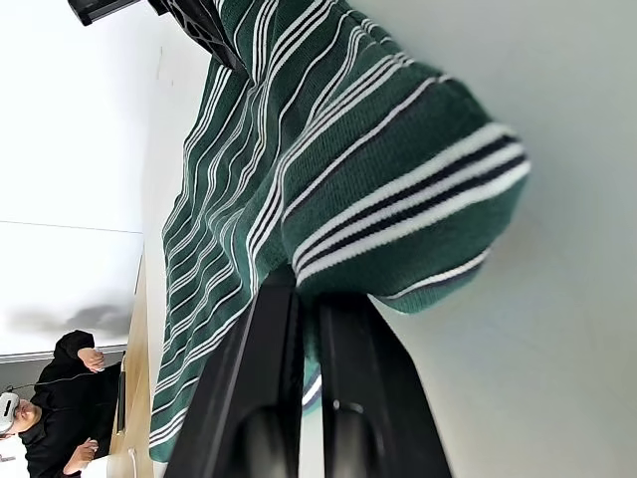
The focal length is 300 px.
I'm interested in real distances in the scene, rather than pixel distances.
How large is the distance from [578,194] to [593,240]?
0.040 feet

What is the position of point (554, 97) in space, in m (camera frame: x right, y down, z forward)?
(0.065, -0.044, 0.083)

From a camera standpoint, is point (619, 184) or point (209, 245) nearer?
point (619, 184)

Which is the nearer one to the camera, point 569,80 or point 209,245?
point 569,80

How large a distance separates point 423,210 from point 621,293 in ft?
0.18

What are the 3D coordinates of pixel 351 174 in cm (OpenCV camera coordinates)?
(0.8, -1.9, 7.1)

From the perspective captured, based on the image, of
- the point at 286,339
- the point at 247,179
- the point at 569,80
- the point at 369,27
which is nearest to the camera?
the point at 286,339

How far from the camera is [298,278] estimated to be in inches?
2.77

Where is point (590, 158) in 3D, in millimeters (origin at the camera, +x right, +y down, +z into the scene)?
(69, -25, 77)

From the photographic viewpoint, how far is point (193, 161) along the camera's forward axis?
26.3cm

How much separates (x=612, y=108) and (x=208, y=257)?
0.705 feet

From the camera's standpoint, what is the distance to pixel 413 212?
2.52 inches

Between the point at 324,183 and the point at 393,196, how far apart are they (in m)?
0.02

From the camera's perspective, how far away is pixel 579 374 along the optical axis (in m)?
0.08

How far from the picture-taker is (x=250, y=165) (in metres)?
0.19

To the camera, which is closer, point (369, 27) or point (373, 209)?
point (373, 209)

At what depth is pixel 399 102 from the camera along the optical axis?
2.77 inches

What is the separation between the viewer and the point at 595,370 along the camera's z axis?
7.4cm

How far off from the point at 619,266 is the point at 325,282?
7.1 centimetres

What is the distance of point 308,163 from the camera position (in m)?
0.08

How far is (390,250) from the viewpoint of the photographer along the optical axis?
65 millimetres

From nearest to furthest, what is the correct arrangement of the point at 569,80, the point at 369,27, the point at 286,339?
the point at 286,339 → the point at 569,80 → the point at 369,27

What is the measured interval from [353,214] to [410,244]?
14 mm
